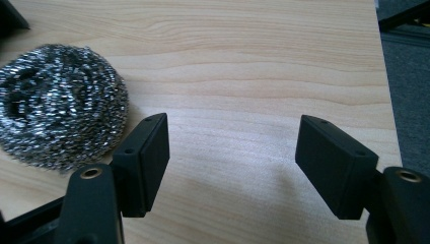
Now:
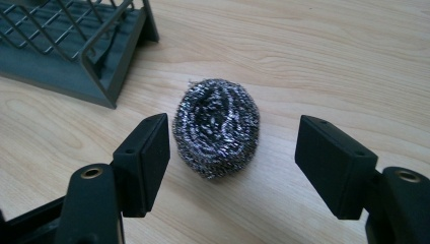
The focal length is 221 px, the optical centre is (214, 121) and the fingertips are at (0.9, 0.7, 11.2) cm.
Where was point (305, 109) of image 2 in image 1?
[198, 70]
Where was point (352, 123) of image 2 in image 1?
[250, 74]
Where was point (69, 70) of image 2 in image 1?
out of view
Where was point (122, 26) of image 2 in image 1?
out of view
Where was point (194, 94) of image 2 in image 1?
[13, 67]
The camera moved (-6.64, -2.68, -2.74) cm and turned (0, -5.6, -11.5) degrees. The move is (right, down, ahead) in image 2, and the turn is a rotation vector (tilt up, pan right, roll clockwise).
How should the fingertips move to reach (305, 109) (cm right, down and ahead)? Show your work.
Match in image 1: (198, 70)
Lens distortion: small
Without the rotation = (198, 70) rotated by (0, 5.6, 11.5) degrees = (230, 70)
Shift in x = 230 - 305 = -75 px
Pixels from centre = 230 - 214 = 16 px
Depth = (focal length * move right - pixels from centre * move ahead) / shift = (221 * (-6.64) - 16 * (-2.74)) / (-75) = (-1467.44 - (-43.84)) / (-75) = -1423.6 / (-75) = 19.0 cm
Right of the camera = (x - centre x) * depth / focal length = (305 - 214) * 19.0 / 221 = 7.8 cm
Down from the camera = (y - centre y) * depth / focal length = (109 - 121) * 19.0 / 221 = -1.0 cm
Offset = (right, down, depth) - fingertips = (7.8, -1.0, 19.0) - (0.9, 0.7, 11.2) = (6.9, -1.7, 7.8) cm
Between the fingers? no
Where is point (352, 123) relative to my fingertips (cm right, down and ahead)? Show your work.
Match in image 1: (250, 74)
Lens distortion: small
Without the rotation = (250, 74) rotated by (0, 5.6, 11.5) degrees = (281, 83)
Shift in x = 281 - 352 = -71 px
Pixels from centre = 281 - 214 = 67 px
Depth = (focal length * move right - pixels from centre * move ahead) / shift = (221 * (-6.64) - 67 * (-2.74)) / (-71) = (-1467.44 - (-183.58)) / (-71) = -1283.86 / (-71) = 18.1 cm
Right of the camera = (x - centre x) * depth / focal length = (352 - 214) * 18.1 / 221 = 11.3 cm
Down from the camera = (y - centre y) * depth / focal length = (123 - 121) * 18.1 / 221 = 0.2 cm
Offset = (right, down, depth) - fingertips = (11.3, 0.2, 18.1) - (0.9, 0.7, 11.2) = (10.4, -0.5, 6.9) cm
Between the fingers? no
